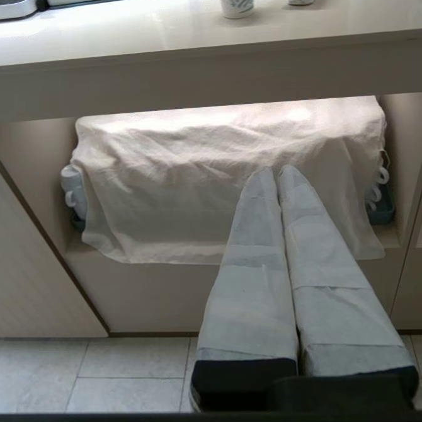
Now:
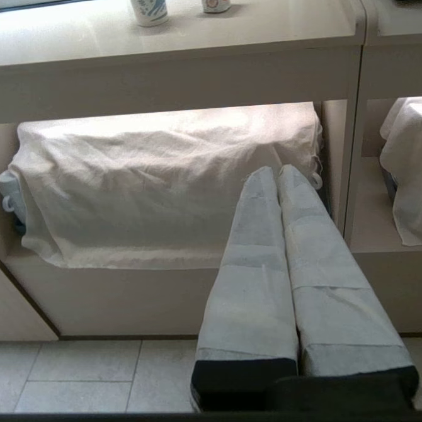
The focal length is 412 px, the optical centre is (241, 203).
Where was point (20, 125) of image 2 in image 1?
[79, 120]
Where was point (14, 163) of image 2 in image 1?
[76, 158]
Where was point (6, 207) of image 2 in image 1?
[69, 202]
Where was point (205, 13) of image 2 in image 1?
[291, 5]
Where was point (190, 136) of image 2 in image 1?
[254, 131]
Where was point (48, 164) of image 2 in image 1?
[110, 159]
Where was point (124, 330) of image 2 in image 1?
[174, 326]
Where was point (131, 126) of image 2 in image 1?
[193, 121]
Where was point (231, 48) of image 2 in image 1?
[331, 38]
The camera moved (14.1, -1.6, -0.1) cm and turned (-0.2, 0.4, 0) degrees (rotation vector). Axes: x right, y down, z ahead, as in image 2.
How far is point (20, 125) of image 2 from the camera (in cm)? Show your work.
Same point in image 1: (79, 120)
Lens distortion: small
With the camera's turn undone = (79, 120) rotated by (0.2, -0.4, 0) degrees = (76, 118)
Parallax in x = 76 - 20 = 56 px
Pixels from centre = 76 - 241 = -165 px
Depth = (focal length · move right - pixels from centre · move ahead) / parallax = (412 · 14.1 - (-165) · (-0.1)) / 56 = (5809.2 - 16.5) / 56 = 5792.7 / 56 = 103.4 cm
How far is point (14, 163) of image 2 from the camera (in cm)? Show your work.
Same point in image 1: (76, 158)
Lens distortion: small
With the camera's turn undone = (76, 158) rotated by (0.2, -0.4, 0) degrees = (73, 156)
Parallax in x = 73 - 14 = 59 px
Pixels from centre = 73 - 241 = -168 px
Depth = (focal length · move right - pixels from centre · move ahead) / parallax = (412 · 14.1 - (-168) · (-0.1)) / 59 = (5809.2 - 16.8) / 59 = 5792.4 / 59 = 98.2 cm
